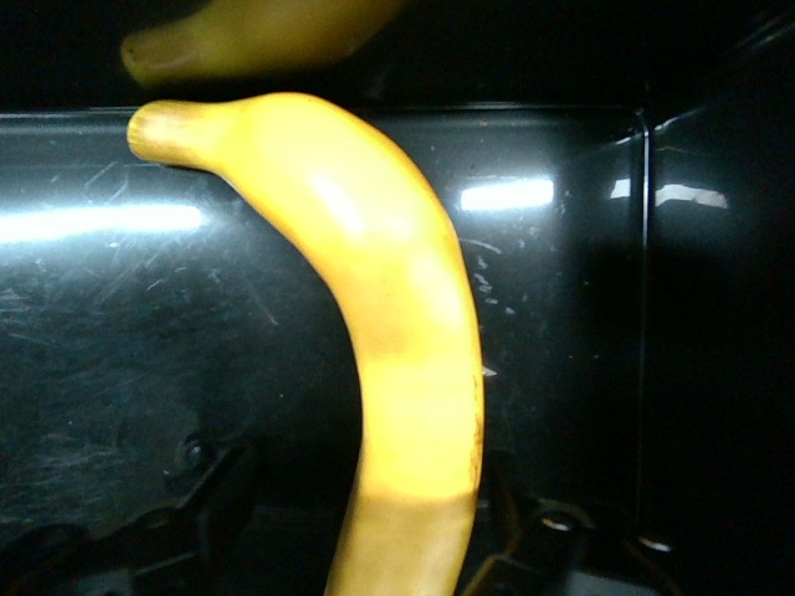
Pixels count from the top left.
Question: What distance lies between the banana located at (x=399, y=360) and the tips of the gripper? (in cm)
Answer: 7.0

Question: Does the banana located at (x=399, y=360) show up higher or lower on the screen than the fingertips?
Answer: higher

